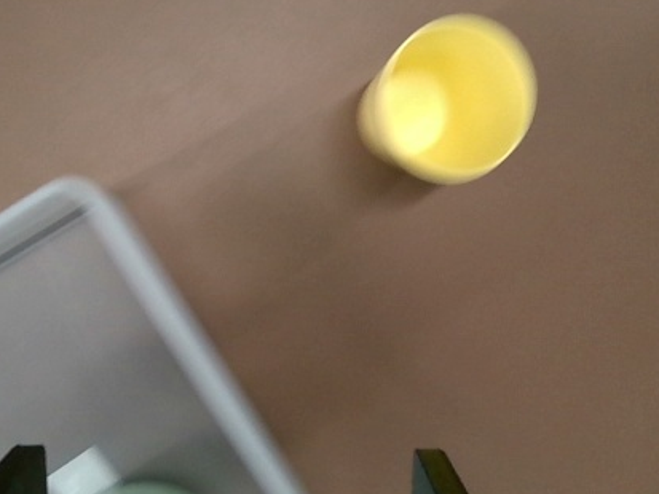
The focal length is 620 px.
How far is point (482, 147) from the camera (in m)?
0.33
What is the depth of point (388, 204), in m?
0.38
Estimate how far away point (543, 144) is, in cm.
38.3
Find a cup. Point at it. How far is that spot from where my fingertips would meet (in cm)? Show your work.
Where the fingertips would meet: at (232, 458), depth ≈ 16.4 cm
Cup: at (449, 105), depth ≈ 36.9 cm
Ahead = object depth - fingertip depth = 36.9 - 16.4 = 20.5 cm
Right of the fingertips ≈ 11.7 cm
Down from the fingertips ≈ -13.4 cm
Straight-line distance = √(ahead² + right² + down²) = √(20.5² + 11.7² + (-13.4)²) = 27.1 cm
